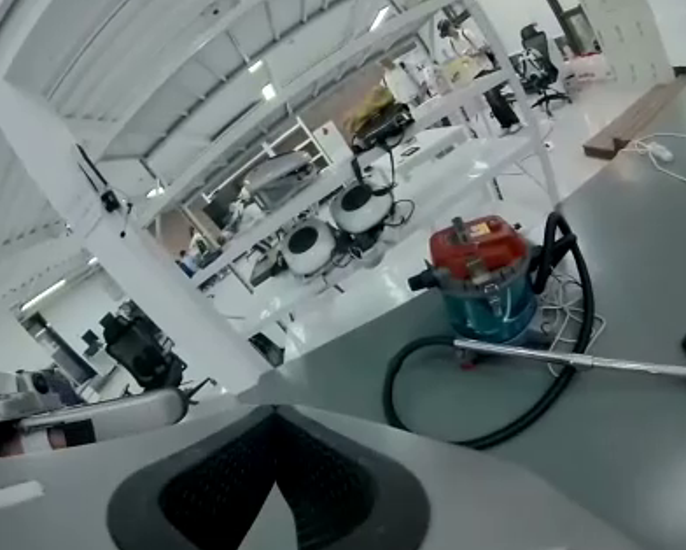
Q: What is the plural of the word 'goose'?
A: Geese
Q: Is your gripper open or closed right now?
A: I can't tell from this view
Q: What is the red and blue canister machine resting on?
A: A grey surface
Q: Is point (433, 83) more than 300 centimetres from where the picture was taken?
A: No
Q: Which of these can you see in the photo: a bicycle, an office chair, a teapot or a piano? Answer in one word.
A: Chair
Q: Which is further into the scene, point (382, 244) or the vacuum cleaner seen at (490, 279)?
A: Point (382, 244)
